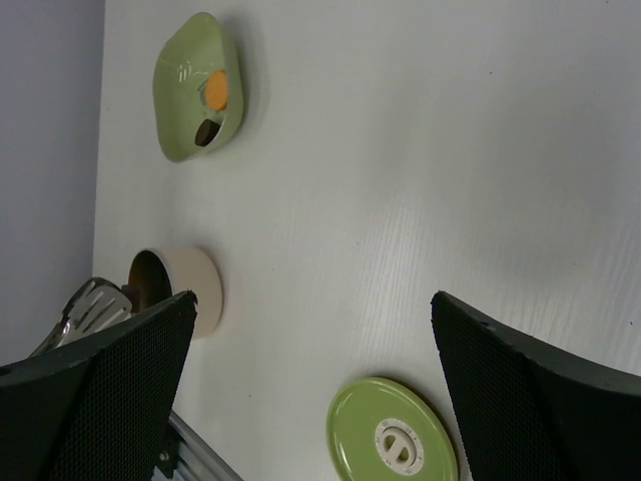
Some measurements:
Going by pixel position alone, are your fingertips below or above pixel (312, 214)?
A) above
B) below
B)
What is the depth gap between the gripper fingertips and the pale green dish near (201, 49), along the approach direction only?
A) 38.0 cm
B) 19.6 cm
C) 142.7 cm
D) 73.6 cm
A)
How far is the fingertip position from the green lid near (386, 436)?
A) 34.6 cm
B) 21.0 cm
B)
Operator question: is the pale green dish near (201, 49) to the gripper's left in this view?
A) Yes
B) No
A)
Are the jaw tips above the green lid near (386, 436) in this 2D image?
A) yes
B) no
A)
